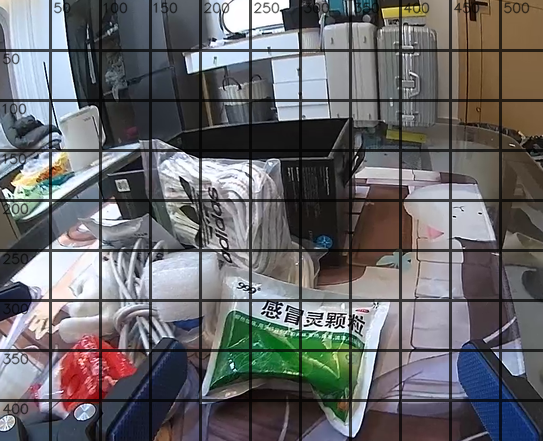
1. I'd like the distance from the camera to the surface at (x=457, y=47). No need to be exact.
1.77 metres
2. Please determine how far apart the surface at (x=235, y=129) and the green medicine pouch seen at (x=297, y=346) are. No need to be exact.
0.23 metres
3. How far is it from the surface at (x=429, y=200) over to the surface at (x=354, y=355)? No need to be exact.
0.20 metres
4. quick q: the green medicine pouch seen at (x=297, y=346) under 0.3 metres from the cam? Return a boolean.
true
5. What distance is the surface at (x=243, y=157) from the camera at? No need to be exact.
0.32 metres
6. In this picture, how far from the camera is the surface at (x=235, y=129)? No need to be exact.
0.31 metres
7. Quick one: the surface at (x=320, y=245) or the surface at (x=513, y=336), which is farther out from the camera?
the surface at (x=320, y=245)
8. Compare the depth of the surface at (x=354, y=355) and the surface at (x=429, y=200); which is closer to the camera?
the surface at (x=354, y=355)
